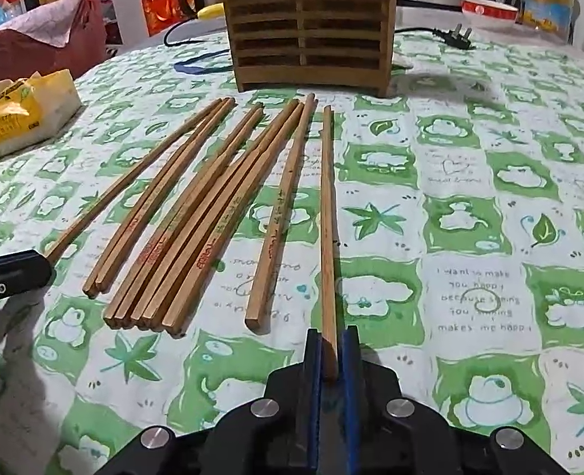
### What's the z-distance of the point at (491, 19) from the camera? Measure in inches.
Roughly 19.5 inches.

### In three-dimensional space, how far apart are the point at (260, 74) and the point at (220, 330)? Measure in inches.
Roughly 9.7 inches.

### Please tell me whether the point at (579, 426) or the point at (527, 303) is farther from the camera.
The point at (527, 303).

### What's the depth of the point at (260, 74) in this frame? Measure in inches.
Roughly 11.7 inches.

### Which of the point at (144, 214) or the point at (220, 330) is the shorter distance from the camera?
The point at (220, 330).

### More than 6 inches between the camera and the point at (58, 89)? Return a boolean.
True

### What's the as-the-crow-flies distance from the point at (491, 19) to the point at (579, 426)? Measure in inches.
Roughly 27.4 inches.

